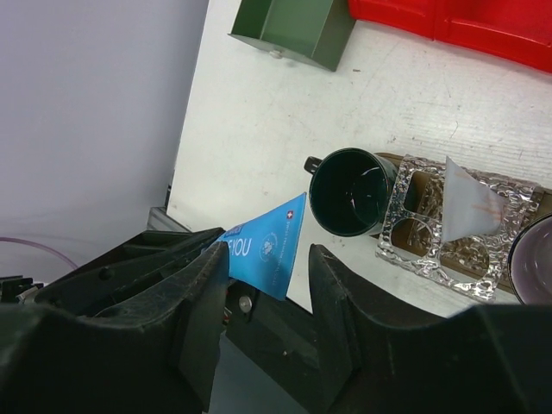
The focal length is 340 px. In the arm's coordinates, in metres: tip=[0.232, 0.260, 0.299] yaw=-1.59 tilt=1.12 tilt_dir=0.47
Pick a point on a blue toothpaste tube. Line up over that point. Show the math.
Blue toothpaste tube: at (263, 243)
Going straight down, the gripper lands at: (274, 248)
Offset right in the image ≈ -0.010 m
Offset up in the image ≈ 0.002 m
Image right, in the arm's axes = (cos(yaw), sin(yaw)) = (cos(-1.59), sin(-1.59)) = (-0.019, -1.000)
Image up, in the arm's axes = (-sin(yaw), cos(yaw)) = (1.000, -0.019)
Move = offset right × image right + offset up × image up = -0.010 × (-0.019, -1.000) + 0.002 × (1.000, -0.019) = (0.002, 0.010) m
New position = tip + move = (0.232, 0.260) + (0.002, 0.010) = (0.234, 0.270) m
Distance to move = √(0.002² + 0.010²) = 0.010 m
Lined up before moving (within 0.02 m)? 0.010 < 0.02, so yes
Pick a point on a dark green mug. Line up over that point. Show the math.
Dark green mug: at (354, 180)
Going straight down, the gripper lands at: (274, 248)
Offset right in the image ≈ -0.104 m, ignoring height (the point only appears right of the landing spot because of the viewpoint)
Offset up in the image ≈ 0.062 m
Image right, in the arm's axes = (cos(yaw), sin(yaw)) = (cos(-1.59), sin(-1.59)) = (-0.019, -1.000)
Image up, in the arm's axes = (-sin(yaw), cos(yaw)) = (1.000, -0.019)
Move = offset right × image right + offset up × image up = -0.104 × (-0.019, -1.000) + 0.062 × (1.000, -0.019) = (0.064, 0.103) m
New position = tip + move = (0.232, 0.260) + (0.064, 0.103) = (0.296, 0.363) m
Distance to move = √(0.064² + 0.103²) = 0.121 m
Lined up before moving (within 0.02 m)? 0.121 ≥ 0.02, so no
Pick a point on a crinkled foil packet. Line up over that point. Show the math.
Crinkled foil packet: at (481, 254)
Going straight down, the gripper lands at: (274, 248)
Offset right in the image ≈ 0.042 m
Offset up in the image ≈ -0.012 m
Image right, in the arm's axes = (cos(yaw), sin(yaw)) = (cos(-1.59), sin(-1.59)) = (-0.019, -1.000)
Image up, in the arm's axes = (-sin(yaw), cos(yaw)) = (1.000, -0.019)
Move = offset right × image right + offset up × image up = 0.042 × (-0.019, -1.000) + (-0.012) × (1.000, -0.019) = (-0.013, -0.042) m
New position = tip + move = (0.232, 0.260) + (-0.013, -0.042) = (0.219, 0.218) m
Distance to move = √((-0.013)² + (-0.042)²) = 0.044 m
Lined up before moving (within 0.02 m)? 0.044 ≥ 0.02, so no
